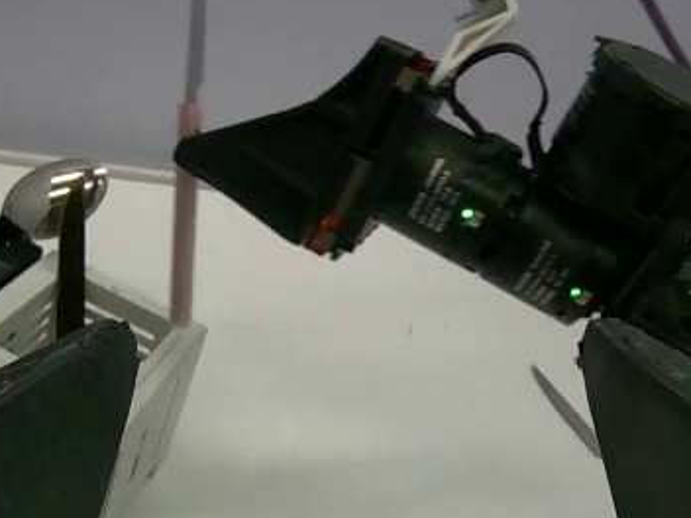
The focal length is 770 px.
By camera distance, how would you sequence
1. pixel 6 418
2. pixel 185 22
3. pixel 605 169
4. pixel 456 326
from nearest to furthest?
pixel 6 418
pixel 605 169
pixel 185 22
pixel 456 326

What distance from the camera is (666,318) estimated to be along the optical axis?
31.1 centimetres

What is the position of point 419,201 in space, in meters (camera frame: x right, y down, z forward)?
(0.032, -0.025, 0.333)

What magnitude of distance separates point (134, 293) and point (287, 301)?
25.5 cm

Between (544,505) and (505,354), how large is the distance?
0.175m

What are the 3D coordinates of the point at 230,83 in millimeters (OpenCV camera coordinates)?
(-115, -177, 781)

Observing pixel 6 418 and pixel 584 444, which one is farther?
pixel 584 444

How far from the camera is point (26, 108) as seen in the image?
0.745m

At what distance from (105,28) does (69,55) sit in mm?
43

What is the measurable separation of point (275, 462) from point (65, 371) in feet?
1.549

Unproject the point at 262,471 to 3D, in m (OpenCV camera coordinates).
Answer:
(-0.060, 0.154, 0.561)

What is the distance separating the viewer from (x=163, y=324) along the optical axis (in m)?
0.465

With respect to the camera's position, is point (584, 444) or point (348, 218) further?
point (584, 444)

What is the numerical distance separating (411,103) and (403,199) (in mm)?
43

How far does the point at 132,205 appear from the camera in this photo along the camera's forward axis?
2.457 feet

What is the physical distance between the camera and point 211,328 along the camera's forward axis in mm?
655

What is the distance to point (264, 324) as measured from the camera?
2.234 feet

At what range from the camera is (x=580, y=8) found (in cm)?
82.7

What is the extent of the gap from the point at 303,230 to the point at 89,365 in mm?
225

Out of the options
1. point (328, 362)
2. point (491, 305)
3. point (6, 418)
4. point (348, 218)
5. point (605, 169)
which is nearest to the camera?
point (6, 418)

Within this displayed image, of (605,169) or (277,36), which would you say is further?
(277,36)

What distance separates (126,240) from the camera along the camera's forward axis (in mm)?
708

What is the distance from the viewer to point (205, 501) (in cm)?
52.7
